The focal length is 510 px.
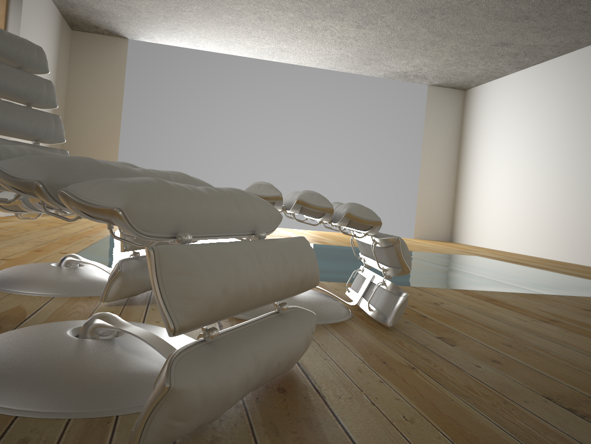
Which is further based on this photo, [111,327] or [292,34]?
[292,34]

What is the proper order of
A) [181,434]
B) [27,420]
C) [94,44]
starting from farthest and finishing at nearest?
[94,44] > [27,420] > [181,434]

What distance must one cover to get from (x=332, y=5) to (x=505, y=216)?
3.72 m

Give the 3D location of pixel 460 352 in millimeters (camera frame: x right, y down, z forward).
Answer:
(466, 412, 1442)

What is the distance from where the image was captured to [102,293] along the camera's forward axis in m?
1.60

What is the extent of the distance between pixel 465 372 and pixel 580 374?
13.2 inches

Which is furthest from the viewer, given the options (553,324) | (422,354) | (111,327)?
(553,324)

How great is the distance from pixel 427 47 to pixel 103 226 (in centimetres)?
433

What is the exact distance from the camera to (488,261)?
4.85 metres

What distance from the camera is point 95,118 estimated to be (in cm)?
705

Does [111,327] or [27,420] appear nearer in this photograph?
[27,420]

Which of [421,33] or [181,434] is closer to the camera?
[181,434]

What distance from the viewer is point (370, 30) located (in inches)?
233

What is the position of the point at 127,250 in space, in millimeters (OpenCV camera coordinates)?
(-521, 137, 1590)

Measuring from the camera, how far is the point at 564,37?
5.59 metres

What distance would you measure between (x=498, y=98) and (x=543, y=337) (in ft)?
20.7

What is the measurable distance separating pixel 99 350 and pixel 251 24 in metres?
5.65

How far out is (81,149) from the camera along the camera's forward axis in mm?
7019

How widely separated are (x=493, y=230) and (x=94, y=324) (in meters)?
6.92

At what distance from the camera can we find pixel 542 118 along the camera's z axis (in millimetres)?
6412

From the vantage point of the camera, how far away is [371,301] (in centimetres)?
178

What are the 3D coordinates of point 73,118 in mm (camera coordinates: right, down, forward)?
(-3030, -1197, 6985)

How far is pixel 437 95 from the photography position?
8.16 metres
